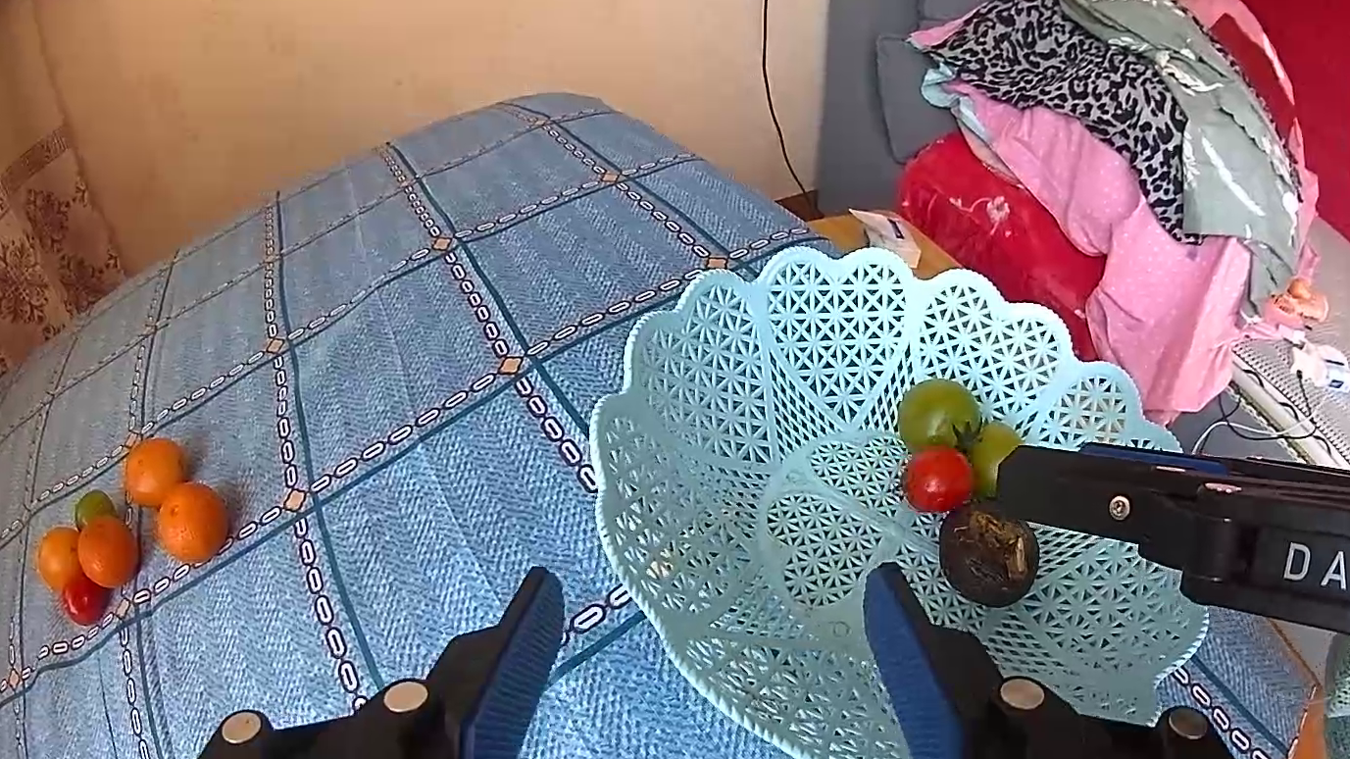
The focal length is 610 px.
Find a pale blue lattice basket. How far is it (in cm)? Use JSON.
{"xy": [749, 457], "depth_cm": 23.2}
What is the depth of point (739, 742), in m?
0.174
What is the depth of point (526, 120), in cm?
47.1
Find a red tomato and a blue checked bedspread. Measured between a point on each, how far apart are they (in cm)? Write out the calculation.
Red tomato: pixel (940, 470), depth ≈ 21.1 cm
Blue checked bedspread: pixel (384, 360), depth ≈ 28.9 cm
Difference in the image plane ≈ 26.4 cm
Depth difference = 28.9 − 21.1 = 7.8 cm
Distance = √(difference in the image plane² + depth difference²) = √(26.4² + 7.8²) = 27.5 cm
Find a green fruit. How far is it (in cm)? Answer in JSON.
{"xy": [940, 413], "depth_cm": 22.6}
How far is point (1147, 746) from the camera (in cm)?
6.1
